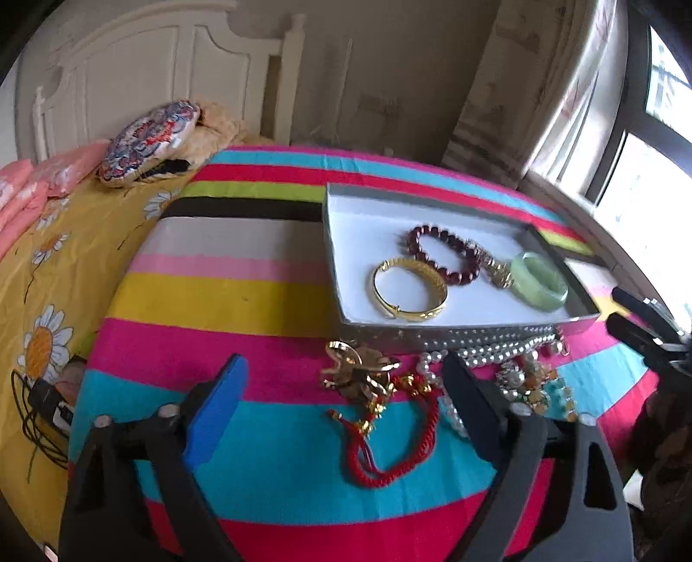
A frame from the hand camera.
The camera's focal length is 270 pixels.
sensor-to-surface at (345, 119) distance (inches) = 36.4
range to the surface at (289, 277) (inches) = 7.7
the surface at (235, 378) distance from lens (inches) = 3.9
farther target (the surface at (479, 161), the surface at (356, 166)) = surface at (479, 161)
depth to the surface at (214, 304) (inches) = 6.5
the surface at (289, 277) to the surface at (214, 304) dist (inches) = 2.3
